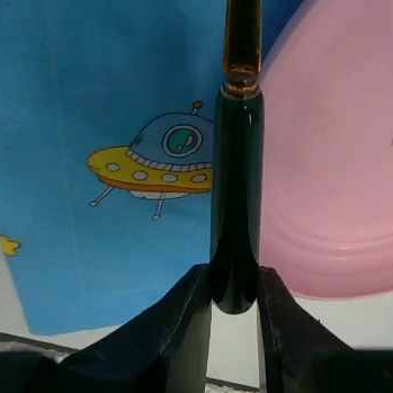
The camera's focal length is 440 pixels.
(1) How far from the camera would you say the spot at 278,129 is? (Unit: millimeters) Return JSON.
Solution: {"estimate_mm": 157}
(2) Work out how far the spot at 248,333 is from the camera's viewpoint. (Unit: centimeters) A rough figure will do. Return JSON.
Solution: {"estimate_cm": 29}
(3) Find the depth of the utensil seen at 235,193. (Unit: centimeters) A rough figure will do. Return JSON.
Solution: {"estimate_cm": 11}
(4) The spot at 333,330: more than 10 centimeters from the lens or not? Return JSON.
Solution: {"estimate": true}
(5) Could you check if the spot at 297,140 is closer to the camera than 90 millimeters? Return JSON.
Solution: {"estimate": false}
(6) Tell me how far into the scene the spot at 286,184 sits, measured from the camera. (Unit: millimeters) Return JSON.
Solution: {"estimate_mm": 179}
